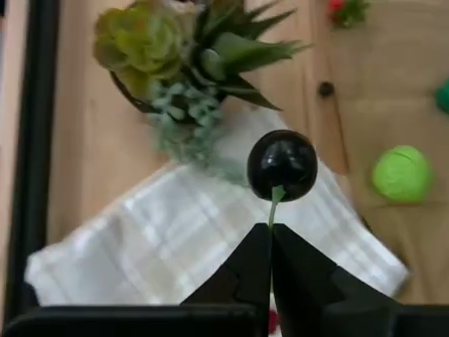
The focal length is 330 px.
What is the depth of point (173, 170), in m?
0.27
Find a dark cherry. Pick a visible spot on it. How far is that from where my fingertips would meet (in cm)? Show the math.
Where the fingertips would meet: pixel (276, 240), depth ≈ 11.0 cm
Dark cherry: pixel (281, 165), depth ≈ 10.3 cm
Ahead = object depth - fingertip depth = 10.3 - 11.0 = -0.7 cm
Right of the fingertips ≈ 0.1 cm
Down from the fingertips ≈ -2.5 cm
Straight-line distance = sqrt(ahead^2 + right^2 + down^2) = sqrt((-0.7)^2 + 0.1^2 + (-2.5)^2) = 2.6 cm
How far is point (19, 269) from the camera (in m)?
0.24
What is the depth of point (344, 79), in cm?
33.2
